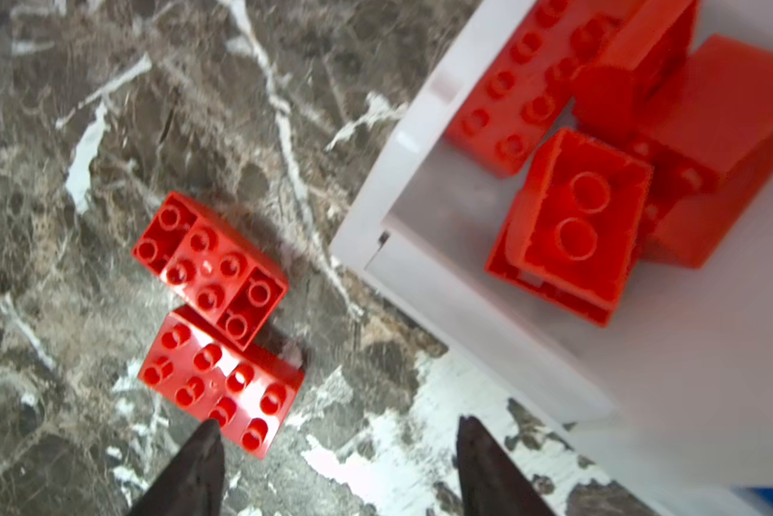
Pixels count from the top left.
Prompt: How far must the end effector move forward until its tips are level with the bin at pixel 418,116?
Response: 37 millimeters.

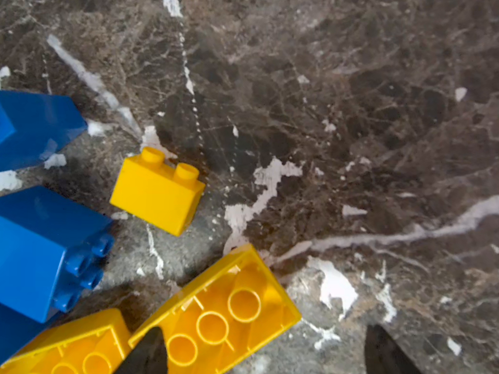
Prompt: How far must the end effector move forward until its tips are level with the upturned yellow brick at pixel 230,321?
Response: 27 millimeters.

